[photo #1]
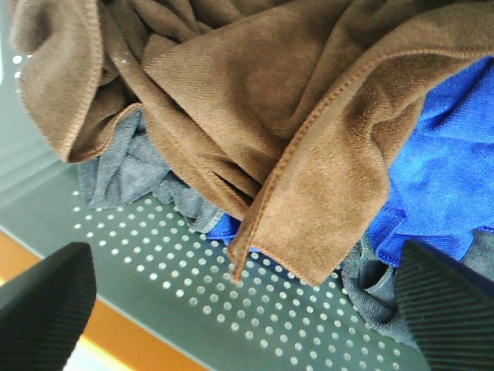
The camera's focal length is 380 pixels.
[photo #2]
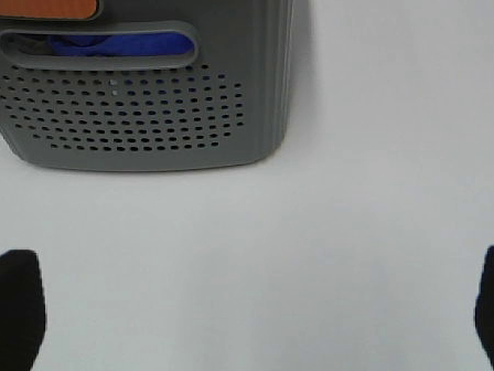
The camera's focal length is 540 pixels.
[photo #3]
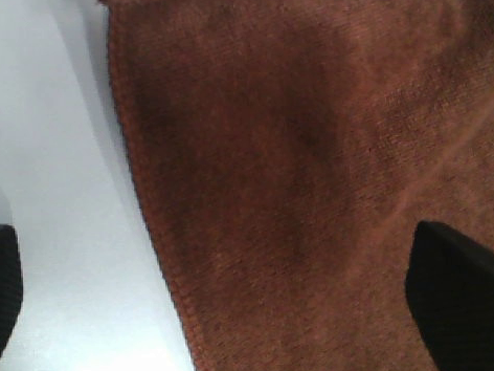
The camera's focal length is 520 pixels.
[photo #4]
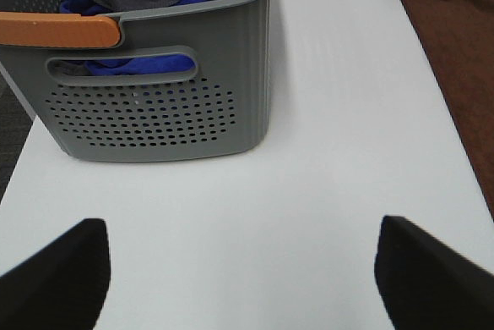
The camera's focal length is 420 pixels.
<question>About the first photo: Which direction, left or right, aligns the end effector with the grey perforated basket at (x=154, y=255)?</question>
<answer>Left</answer>
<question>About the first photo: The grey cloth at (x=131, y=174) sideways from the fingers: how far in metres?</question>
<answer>0.080 m to the left</answer>
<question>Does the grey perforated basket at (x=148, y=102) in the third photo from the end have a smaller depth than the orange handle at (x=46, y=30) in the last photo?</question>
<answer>Nope</answer>
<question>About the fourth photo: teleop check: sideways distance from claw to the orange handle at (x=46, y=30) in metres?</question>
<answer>0.139 m to the left</answer>
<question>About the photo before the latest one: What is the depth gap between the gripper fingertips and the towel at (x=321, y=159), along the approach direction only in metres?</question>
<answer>0.038 m</answer>
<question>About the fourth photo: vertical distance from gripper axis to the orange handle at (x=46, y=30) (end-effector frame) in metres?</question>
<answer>0.037 m up</answer>
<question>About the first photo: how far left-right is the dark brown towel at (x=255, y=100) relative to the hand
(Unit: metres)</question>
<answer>0.006 m to the right</answer>
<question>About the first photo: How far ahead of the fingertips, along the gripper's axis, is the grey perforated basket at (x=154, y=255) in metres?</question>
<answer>0.121 m</answer>
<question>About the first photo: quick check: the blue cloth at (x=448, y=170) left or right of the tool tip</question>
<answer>Right</answer>
